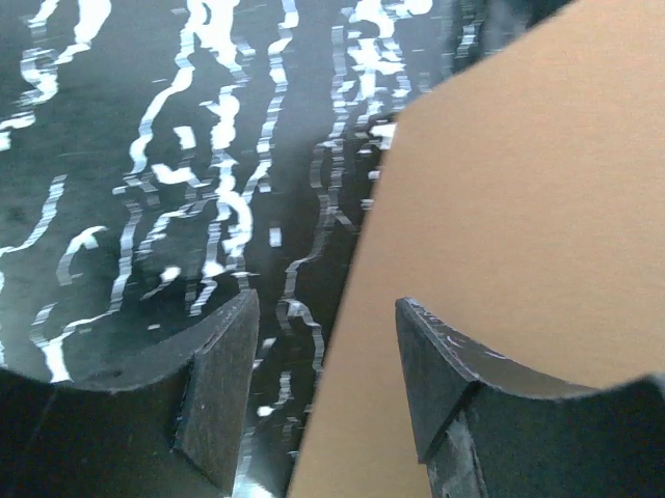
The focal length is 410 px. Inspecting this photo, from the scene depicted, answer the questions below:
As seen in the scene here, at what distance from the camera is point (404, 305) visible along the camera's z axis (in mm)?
133

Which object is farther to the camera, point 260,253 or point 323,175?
point 323,175

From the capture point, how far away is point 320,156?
0.809ft

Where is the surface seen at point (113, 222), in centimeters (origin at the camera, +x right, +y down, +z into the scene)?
(-9.9, -1.4, 18.1)

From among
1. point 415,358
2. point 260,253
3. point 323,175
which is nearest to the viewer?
point 415,358

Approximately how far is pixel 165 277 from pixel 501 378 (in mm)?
163

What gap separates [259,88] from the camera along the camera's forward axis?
22.5 centimetres

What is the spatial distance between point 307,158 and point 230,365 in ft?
0.53

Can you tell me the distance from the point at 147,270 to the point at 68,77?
90 millimetres

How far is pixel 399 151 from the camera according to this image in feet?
0.86

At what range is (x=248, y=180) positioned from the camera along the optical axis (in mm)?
219

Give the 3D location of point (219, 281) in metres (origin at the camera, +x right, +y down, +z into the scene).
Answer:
(-0.059, 0.015, 0.208)

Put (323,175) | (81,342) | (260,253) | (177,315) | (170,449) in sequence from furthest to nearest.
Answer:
(323,175), (260,253), (177,315), (81,342), (170,449)

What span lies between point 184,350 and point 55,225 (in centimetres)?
12.3

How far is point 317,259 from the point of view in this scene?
0.24 metres

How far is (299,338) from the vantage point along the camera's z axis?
0.23 metres

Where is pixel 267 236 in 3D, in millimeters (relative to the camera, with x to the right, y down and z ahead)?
(-37, -9, 224)

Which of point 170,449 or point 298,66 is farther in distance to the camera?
point 298,66

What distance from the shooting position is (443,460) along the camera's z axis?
0.305 feet

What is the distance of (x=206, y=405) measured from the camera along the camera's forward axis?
86 mm

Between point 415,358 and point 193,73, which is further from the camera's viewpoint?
point 193,73

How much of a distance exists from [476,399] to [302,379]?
0.17m
